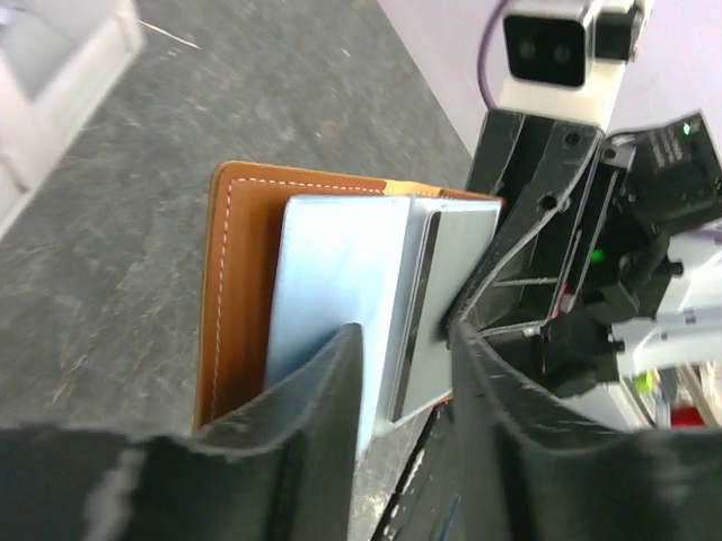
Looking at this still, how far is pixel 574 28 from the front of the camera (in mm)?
215

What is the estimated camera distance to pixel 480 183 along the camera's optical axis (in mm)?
235

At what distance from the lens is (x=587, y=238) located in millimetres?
242

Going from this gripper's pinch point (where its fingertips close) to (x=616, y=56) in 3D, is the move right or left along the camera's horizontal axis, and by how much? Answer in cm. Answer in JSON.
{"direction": "right", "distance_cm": 10.9}

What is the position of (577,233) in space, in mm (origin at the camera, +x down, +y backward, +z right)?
(-18, -235, 109)

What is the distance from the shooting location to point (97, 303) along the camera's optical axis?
11.20 inches

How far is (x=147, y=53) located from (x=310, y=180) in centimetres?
30.4

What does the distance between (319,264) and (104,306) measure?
0.677ft

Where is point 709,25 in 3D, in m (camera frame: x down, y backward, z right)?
(-0.285, -0.520, 0.402)

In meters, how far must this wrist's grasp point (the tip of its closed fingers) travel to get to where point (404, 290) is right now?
0.024

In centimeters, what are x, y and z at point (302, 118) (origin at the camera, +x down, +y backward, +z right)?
(-14.1, -45.9, -5.2)

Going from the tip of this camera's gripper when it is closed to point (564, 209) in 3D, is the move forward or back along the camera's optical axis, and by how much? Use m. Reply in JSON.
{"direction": "forward", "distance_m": 0.079}

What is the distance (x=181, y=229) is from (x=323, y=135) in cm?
19.0

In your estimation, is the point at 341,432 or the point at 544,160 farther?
the point at 544,160

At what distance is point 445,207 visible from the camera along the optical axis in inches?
6.79

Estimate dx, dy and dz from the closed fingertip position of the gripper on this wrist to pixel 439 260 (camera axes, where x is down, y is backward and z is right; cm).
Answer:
(-2.3, -3.2, 1.6)

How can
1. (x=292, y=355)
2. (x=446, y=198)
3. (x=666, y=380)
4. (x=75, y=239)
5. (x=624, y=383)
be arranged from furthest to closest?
1. (x=666, y=380)
2. (x=624, y=383)
3. (x=75, y=239)
4. (x=446, y=198)
5. (x=292, y=355)

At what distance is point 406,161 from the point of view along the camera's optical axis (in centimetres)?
56.8

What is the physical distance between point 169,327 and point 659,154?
1.013 feet

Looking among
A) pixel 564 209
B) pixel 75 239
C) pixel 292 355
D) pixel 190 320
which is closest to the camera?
pixel 292 355

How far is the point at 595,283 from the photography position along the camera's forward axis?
0.325m

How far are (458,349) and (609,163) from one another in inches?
6.59

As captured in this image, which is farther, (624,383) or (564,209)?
(624,383)

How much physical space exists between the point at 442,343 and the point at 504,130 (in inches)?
4.41

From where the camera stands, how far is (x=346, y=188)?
139 millimetres

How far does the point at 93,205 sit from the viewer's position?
0.301 meters

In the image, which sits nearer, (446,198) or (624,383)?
(446,198)
